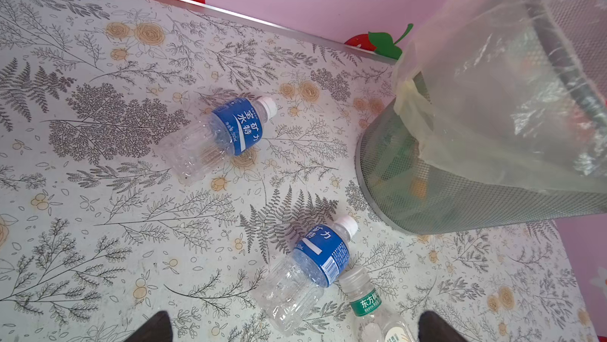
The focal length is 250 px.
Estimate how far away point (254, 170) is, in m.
0.376
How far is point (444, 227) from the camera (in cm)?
35.9
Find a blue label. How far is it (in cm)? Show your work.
Position in the image: (236, 114)
Edge pixels: (228, 130), (257, 115)
Apparent span = √((257 − 228)² + (130 − 115)²) = 33 px
Actual span ≈ 4.3 cm
Distance from the camera = focal length × actual span ÷ apparent span = 250 × 4.3 ÷ 33 = 32.6 cm
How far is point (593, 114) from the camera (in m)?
0.167
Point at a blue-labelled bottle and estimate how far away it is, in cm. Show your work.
Position in the image: (196, 142)
Edge pixels: (169, 165), (276, 105)
Apparent span = √((276 − 169)² + (165 − 105)²) = 123 px
Actual span ≈ 16.3 cm
Distance from the camera = focal length × actual span ÷ apparent span = 250 × 16.3 ÷ 123 = 33.1 cm
